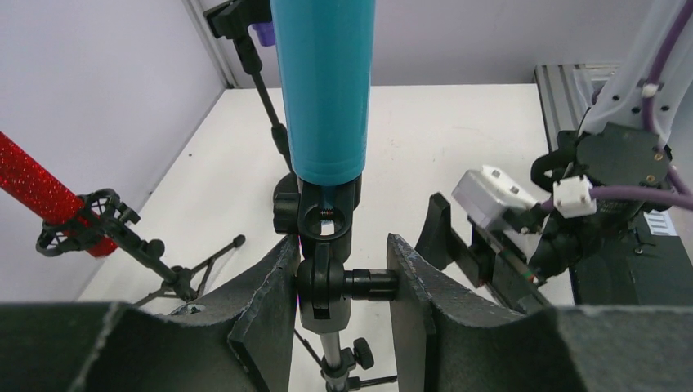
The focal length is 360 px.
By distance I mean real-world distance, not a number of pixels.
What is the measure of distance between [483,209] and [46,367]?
0.26 meters

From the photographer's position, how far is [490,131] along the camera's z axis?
0.62 m

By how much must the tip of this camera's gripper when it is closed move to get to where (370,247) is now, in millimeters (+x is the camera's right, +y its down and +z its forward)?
(30, 50, 367)

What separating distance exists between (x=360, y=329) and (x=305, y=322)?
0.33 metres

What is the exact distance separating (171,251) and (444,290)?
22.83 inches

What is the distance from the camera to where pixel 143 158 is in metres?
0.67

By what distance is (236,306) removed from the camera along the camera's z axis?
74 millimetres

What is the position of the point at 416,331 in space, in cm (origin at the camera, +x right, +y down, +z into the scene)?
(1.6, 3.2, 8.6)

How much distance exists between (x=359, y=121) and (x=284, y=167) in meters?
0.54

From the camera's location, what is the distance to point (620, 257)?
0.45m

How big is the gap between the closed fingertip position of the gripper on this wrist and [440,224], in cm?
20.0

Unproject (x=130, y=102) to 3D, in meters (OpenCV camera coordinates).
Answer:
(-0.398, -0.176, 0.633)

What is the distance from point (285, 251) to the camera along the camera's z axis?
11.9 cm

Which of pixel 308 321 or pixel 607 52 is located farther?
pixel 607 52

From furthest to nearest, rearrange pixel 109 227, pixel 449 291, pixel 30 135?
1. pixel 30 135
2. pixel 109 227
3. pixel 449 291

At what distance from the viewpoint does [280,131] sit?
0.47 meters

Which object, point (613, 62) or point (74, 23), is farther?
point (613, 62)

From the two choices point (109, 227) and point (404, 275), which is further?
point (109, 227)

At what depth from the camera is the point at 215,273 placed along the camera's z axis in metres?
0.53

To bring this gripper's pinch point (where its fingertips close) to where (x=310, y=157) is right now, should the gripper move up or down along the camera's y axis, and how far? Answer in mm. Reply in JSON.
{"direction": "up", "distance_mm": 34}

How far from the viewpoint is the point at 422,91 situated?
72.5 cm

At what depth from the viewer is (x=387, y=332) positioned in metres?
0.44

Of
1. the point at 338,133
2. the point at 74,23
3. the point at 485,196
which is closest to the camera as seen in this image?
the point at 338,133

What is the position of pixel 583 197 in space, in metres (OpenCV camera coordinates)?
(0.164, -0.002, 0.248)

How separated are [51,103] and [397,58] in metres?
0.62

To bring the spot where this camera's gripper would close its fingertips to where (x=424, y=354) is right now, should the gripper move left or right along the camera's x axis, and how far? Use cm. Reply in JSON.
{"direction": "right", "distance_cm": 1.7}

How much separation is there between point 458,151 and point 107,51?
61.5 cm
